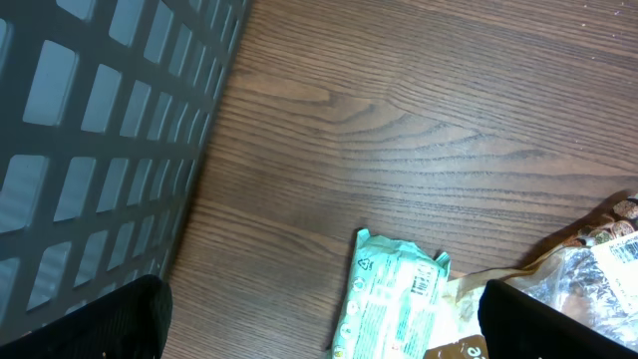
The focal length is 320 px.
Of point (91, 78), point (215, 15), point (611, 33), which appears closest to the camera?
point (91, 78)

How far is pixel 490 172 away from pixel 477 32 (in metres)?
0.12

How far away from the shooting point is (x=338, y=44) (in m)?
0.28

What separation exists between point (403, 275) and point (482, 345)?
0.260ft

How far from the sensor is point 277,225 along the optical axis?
28.7 cm

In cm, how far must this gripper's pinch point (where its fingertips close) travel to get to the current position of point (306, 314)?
21.0

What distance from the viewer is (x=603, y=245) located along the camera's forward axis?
23.6 centimetres

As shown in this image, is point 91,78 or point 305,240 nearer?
point 91,78

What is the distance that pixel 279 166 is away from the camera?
285 millimetres

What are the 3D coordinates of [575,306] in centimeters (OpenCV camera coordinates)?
(19.2, 9.5, 24.1)

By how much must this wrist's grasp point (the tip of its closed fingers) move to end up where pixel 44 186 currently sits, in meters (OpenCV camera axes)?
(-0.096, -0.031, 0.017)

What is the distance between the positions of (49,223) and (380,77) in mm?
243

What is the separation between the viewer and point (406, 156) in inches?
10.93

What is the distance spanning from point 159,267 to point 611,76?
39.9cm

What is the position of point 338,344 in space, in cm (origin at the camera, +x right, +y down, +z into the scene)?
(1.5, 13.2, 25.8)

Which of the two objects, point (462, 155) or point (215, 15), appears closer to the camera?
point (215, 15)

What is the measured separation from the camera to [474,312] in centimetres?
25.4

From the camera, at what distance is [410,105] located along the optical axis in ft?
0.91

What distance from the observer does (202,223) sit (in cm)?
29.1

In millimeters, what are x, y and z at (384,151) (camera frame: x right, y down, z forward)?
(55, -25, 279)

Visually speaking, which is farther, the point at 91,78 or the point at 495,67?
the point at 495,67

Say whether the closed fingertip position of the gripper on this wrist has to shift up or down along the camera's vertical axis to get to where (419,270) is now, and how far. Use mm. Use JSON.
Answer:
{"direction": "down", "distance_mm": 38}

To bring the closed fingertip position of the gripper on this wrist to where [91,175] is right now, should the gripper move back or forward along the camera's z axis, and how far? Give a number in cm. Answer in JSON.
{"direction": "forward", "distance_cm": 4.1}

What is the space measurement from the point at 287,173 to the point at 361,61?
116mm

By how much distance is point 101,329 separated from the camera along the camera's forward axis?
0.07 meters

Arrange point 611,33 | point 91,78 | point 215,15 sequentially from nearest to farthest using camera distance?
point 91,78, point 215,15, point 611,33

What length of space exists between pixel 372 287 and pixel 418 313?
41mm
